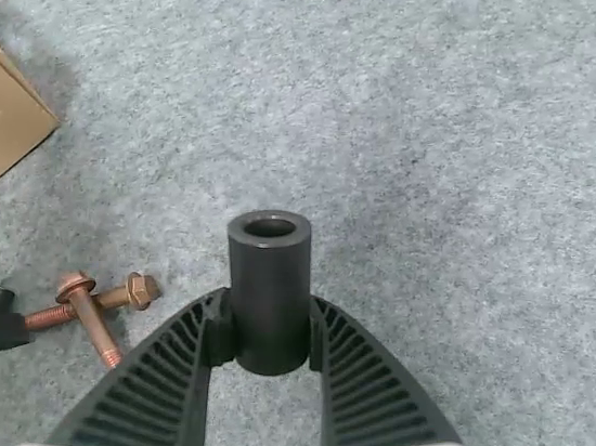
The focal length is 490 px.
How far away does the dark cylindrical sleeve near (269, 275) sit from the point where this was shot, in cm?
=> Its depth is about 11.1 centimetres.
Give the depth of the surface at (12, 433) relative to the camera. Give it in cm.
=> Looks like 24.6 centimetres.
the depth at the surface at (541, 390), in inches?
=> I'd estimate 8.3 inches.
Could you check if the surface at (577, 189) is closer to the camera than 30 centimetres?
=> yes
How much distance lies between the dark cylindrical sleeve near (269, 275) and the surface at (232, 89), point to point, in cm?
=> Straight line: 23.8 centimetres.
